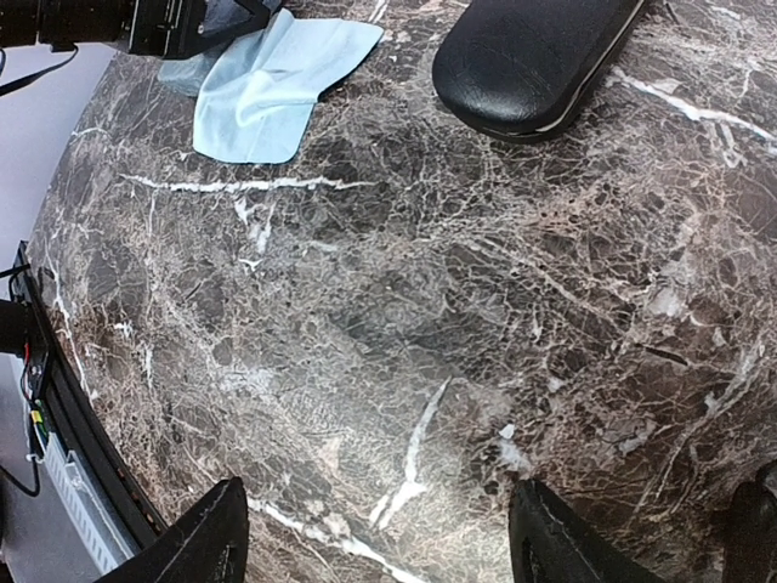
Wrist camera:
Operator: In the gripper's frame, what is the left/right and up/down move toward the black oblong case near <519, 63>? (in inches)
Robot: Right: 2.1 inches, then up: 4.2 inches.
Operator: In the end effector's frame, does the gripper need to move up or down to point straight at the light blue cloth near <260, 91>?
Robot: Up.
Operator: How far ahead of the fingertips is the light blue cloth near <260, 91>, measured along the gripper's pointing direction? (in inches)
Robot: 7.7 inches.
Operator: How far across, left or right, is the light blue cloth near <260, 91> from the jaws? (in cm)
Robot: Left: 7.2 centimetres.
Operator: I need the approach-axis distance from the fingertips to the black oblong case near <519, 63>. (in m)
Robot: 0.098 metres.
